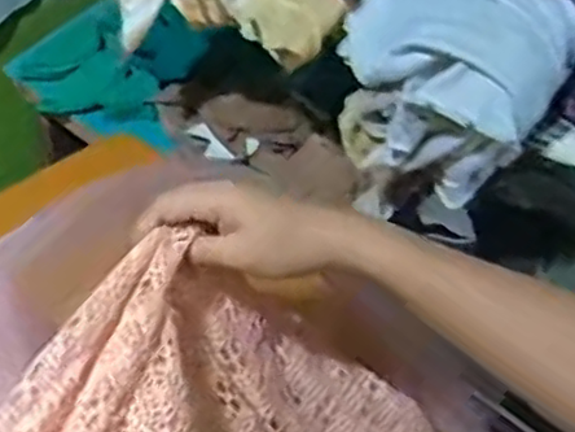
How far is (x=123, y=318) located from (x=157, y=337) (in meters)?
0.022

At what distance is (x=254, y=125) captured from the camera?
103.2 centimetres

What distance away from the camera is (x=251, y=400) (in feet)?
1.647

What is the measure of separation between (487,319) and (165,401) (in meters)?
0.173

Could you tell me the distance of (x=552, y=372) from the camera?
1.399 ft

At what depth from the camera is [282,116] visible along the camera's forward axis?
102.5 cm

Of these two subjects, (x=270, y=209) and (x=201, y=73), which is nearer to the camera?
(x=270, y=209)

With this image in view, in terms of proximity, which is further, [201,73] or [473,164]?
[201,73]

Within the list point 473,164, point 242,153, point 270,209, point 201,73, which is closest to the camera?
point 270,209

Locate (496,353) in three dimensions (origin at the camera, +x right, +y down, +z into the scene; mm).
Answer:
(109, 72, 438)

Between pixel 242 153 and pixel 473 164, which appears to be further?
pixel 242 153

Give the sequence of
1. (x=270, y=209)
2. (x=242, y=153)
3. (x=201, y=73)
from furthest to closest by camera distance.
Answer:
1. (x=201, y=73)
2. (x=242, y=153)
3. (x=270, y=209)

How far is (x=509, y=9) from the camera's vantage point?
64.4cm

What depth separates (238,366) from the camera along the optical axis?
1.642 feet

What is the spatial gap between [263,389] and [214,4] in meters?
0.420

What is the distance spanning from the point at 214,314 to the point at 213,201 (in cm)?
7.9

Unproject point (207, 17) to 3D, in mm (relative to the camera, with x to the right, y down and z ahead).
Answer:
(-79, -195, 805)

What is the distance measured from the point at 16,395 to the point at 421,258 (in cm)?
22.0

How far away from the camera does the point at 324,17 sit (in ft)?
2.377

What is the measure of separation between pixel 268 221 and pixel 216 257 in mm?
37

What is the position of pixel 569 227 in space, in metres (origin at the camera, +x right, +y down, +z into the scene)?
(0.319, 0.013, 0.945)

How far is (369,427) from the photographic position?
1.886ft

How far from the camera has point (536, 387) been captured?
0.431 meters
